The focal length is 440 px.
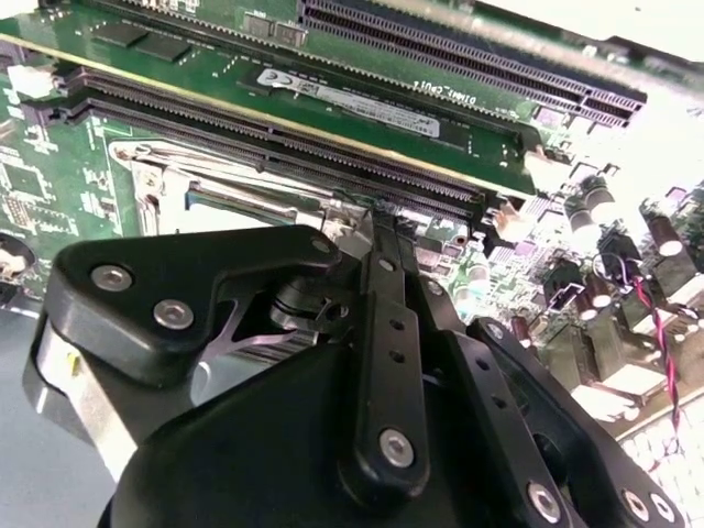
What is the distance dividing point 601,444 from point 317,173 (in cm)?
10.8

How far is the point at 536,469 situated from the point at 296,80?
0.331 feet

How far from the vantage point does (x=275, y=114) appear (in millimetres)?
102

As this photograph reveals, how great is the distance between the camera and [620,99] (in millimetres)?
107

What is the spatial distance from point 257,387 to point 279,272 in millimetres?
38

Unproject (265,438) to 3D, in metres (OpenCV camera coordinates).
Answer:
(-0.012, 0.025, 0.063)

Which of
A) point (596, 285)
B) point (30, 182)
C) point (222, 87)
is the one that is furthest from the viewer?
point (30, 182)

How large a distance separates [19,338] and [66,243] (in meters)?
0.069

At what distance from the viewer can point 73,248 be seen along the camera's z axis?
2.92 inches

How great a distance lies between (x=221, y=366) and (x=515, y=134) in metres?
0.192

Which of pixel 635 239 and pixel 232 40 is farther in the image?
pixel 635 239

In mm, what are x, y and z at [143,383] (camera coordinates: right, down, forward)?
(-33, 20, 70)

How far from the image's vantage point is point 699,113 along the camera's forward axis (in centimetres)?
11.6

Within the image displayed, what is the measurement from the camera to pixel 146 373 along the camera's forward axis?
0.069 meters

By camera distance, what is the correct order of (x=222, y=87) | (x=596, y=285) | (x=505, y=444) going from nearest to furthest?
(x=505, y=444)
(x=222, y=87)
(x=596, y=285)

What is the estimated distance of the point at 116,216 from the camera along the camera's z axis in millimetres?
180

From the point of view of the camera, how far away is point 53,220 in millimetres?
188

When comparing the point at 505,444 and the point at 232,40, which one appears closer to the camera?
the point at 505,444

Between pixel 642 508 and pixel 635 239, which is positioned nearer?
pixel 642 508

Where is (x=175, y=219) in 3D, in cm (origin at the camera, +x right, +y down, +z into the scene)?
(-6.6, -1.6, 16.6)

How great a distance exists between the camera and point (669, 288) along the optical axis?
142 mm

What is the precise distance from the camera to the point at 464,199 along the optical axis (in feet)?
0.479

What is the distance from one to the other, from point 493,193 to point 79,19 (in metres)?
0.122
